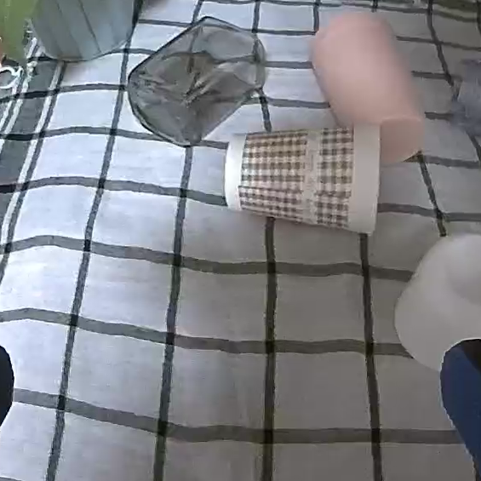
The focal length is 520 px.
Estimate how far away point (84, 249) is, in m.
0.33
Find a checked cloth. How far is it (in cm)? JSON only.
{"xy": [220, 472], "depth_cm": 24.9}
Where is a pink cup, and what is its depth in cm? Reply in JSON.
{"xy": [362, 71], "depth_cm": 35.8}
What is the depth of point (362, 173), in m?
0.29
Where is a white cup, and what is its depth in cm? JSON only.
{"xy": [466, 291], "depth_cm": 24.4}
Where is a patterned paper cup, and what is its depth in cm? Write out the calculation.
Position in the image: (319, 175)
Edge pixels: (226, 170), (378, 180)
Size in the image = √((378 - 226)² + (180 - 170)²) = 152 px
Real size ≈ 9.2 cm
Distance from the camera = focal length × real size / size in the image = 520 × 9.2 / 152 = 31.5 cm
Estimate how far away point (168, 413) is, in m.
0.27
